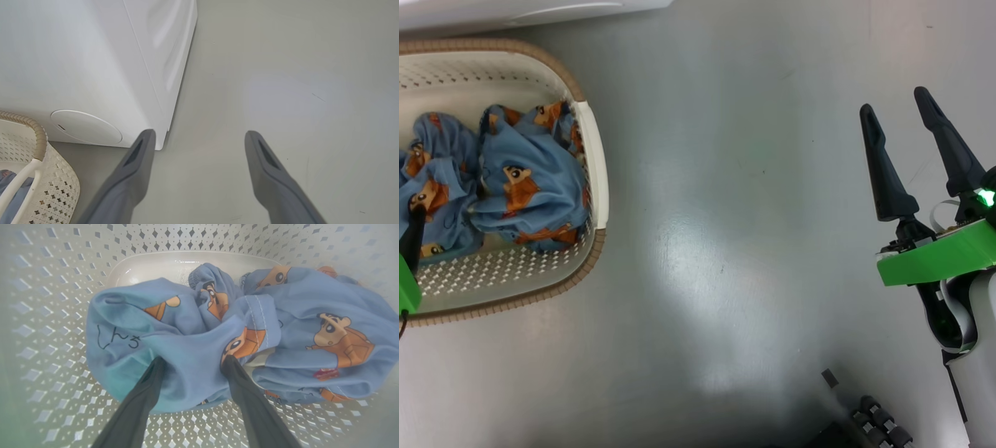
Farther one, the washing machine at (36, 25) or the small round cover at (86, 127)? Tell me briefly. The small round cover, I'd say.
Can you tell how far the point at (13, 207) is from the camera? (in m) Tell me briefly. The depth is 0.248 meters.
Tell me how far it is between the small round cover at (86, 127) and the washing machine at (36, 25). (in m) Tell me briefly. 0.174 meters or so.
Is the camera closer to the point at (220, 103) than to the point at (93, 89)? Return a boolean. false
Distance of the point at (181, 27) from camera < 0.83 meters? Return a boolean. true
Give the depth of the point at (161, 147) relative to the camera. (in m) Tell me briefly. Depth: 0.367 meters.
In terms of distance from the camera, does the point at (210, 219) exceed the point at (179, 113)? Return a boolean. false
